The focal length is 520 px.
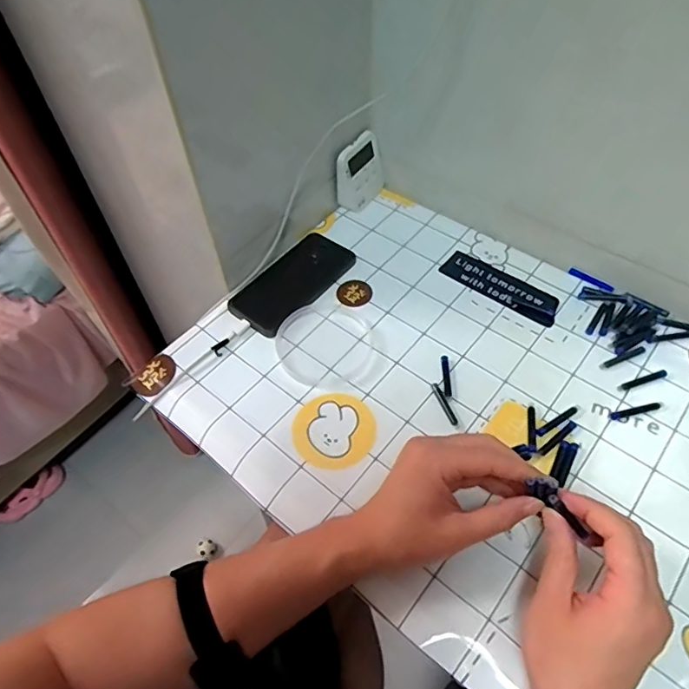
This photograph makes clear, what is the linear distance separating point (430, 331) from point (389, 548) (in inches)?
10.00

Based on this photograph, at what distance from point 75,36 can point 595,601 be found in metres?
0.763

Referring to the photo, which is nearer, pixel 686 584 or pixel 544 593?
pixel 544 593

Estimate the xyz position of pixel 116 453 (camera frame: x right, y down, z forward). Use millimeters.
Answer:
(-629, 301, 1411)

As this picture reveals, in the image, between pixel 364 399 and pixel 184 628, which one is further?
pixel 364 399

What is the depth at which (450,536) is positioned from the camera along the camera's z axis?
1.224ft

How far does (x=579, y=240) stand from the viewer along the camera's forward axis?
581 millimetres

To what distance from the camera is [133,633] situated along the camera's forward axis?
345 millimetres

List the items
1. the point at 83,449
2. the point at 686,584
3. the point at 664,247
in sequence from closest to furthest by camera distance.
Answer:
the point at 686,584, the point at 664,247, the point at 83,449

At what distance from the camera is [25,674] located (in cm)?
30.6

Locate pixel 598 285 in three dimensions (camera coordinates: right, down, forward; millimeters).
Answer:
(286, -66, 597)

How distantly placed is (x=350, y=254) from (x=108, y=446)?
1.073m

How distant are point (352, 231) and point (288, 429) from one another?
0.290m

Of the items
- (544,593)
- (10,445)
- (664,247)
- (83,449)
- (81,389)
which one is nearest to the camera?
(544,593)

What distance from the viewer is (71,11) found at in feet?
1.946

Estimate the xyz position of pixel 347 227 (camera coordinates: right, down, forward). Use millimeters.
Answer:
(4, -150, 670)

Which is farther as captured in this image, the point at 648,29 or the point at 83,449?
the point at 83,449

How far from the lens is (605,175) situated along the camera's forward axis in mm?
522

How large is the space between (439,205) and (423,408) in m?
0.301

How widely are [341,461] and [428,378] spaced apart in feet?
0.402

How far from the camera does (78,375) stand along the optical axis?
1055mm

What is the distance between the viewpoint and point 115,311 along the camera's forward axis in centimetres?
106.8

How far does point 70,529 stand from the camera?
138.5 cm
